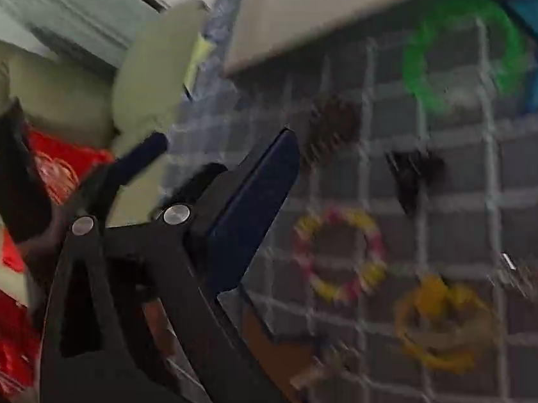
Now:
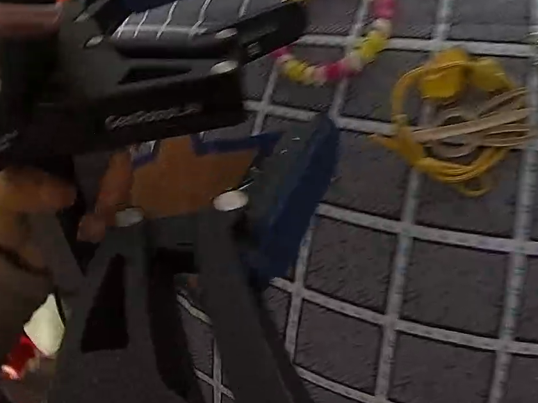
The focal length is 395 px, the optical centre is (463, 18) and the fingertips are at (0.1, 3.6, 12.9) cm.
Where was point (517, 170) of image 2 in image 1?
[495, 359]
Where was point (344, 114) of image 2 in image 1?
[369, 319]
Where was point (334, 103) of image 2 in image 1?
[358, 312]
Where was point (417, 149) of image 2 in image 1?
[423, 349]
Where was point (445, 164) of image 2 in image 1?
[444, 358]
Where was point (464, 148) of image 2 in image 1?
[455, 347]
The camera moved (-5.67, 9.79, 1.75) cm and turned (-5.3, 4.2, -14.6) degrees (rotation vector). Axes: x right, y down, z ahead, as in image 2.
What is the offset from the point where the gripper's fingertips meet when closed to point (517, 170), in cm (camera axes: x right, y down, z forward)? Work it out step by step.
In image 1: (495, 359)
Lens distortion: too large to triangulate
Depth by eye ~ 13.8 cm
Right of the camera ~ 2.0 cm
Down from the camera ~ 5.7 cm
Offset = (right, down, depth) - fingertips = (2.0, 5.7, 13.8) - (0.1, 3.6, 12.9) = (1.9, 2.1, 0.9) cm
Would closing now pinch that exact spot? no
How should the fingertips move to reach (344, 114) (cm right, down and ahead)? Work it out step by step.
In image 1: (369, 319)
Lens distortion: too large to triangulate
Depth by eye ~ 16.6 cm
Right of the camera ~ -5.2 cm
Down from the camera ~ 4.3 cm
Offset = (right, down, depth) - fingertips = (-5.2, 4.3, 16.6) - (0.1, 3.6, 12.9) = (-5.3, 0.7, 3.7) cm
Would closing now pinch that exact spot? no
